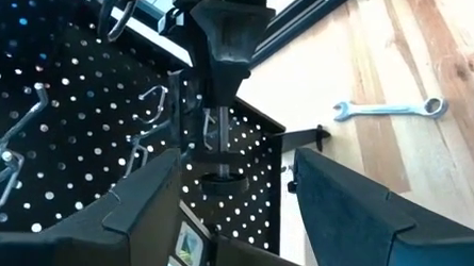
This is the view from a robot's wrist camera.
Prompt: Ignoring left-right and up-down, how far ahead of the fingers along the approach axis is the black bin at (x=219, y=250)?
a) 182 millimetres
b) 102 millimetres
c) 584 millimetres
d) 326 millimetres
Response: b) 102 millimetres

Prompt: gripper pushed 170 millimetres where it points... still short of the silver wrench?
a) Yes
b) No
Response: a) Yes

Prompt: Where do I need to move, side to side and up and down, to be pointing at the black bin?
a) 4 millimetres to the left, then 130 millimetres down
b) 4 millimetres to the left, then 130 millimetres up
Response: a) 4 millimetres to the left, then 130 millimetres down

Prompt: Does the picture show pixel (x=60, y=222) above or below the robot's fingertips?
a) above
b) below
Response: b) below

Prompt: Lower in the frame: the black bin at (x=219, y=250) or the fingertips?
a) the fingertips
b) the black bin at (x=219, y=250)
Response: b) the black bin at (x=219, y=250)

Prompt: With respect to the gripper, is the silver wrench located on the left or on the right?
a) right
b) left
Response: a) right

